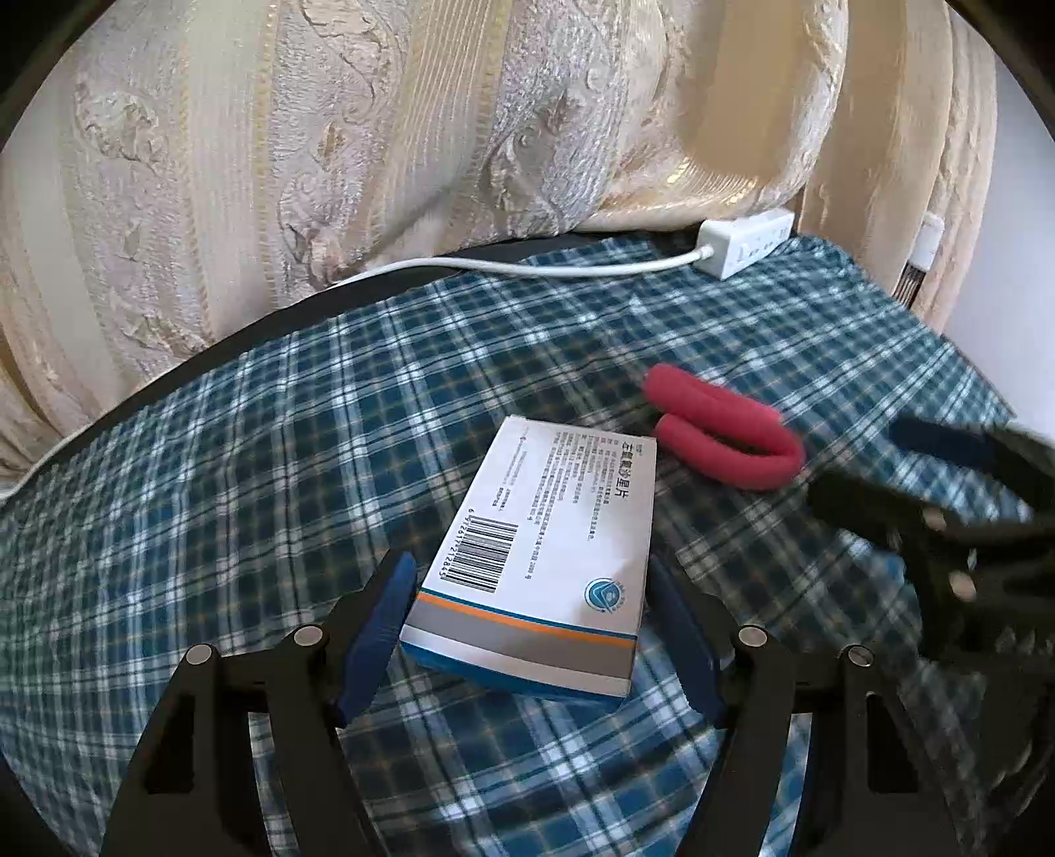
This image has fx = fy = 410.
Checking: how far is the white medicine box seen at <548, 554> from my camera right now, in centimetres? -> 11.3
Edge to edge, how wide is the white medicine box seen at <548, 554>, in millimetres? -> 59
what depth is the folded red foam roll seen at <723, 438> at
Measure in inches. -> 6.7
